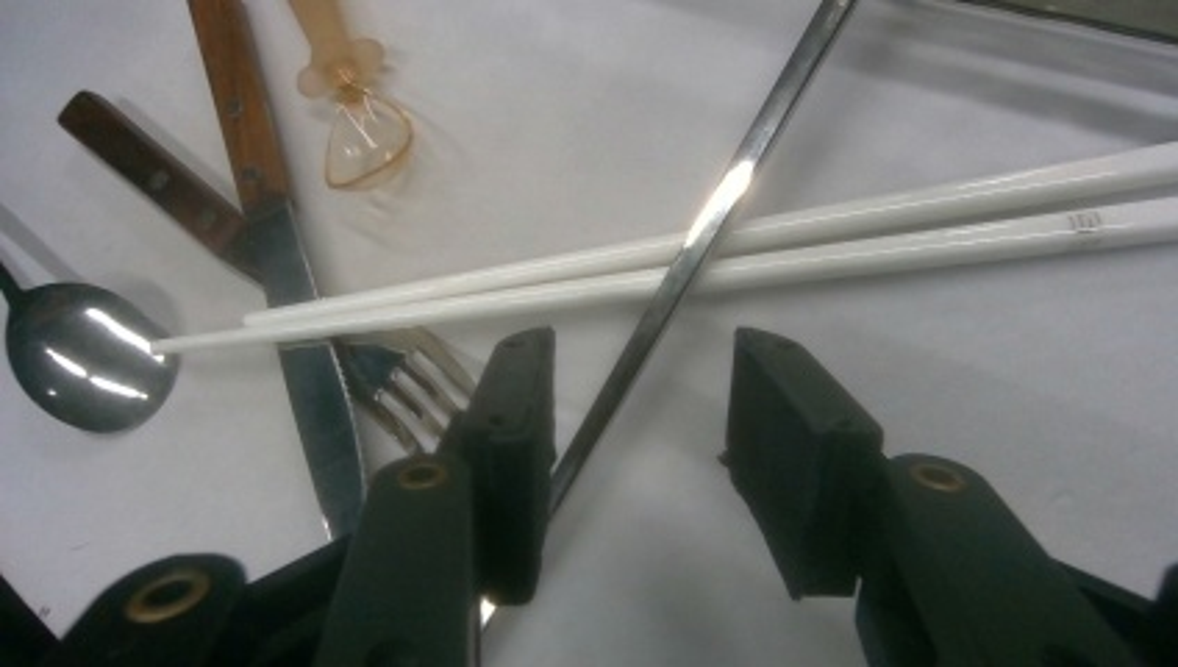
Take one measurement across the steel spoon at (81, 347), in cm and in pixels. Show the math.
Actual span ≈ 3.8 cm
Endpoints: (65, 420), (95, 287)
Span in the image = √((95 - 65)² + (420 - 287)²) = 136 px
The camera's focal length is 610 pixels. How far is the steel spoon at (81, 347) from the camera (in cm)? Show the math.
Depth = focal length · actual span / span in the image = 610 · 3.8 / 136 = 17.0 cm
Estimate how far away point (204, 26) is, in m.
0.195
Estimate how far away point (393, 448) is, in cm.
14.4
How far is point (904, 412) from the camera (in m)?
0.120
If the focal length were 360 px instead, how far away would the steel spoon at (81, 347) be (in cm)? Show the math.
Depth = focal length · actual span / span in the image = 360 · 3.8 / 136 = 10.1 cm
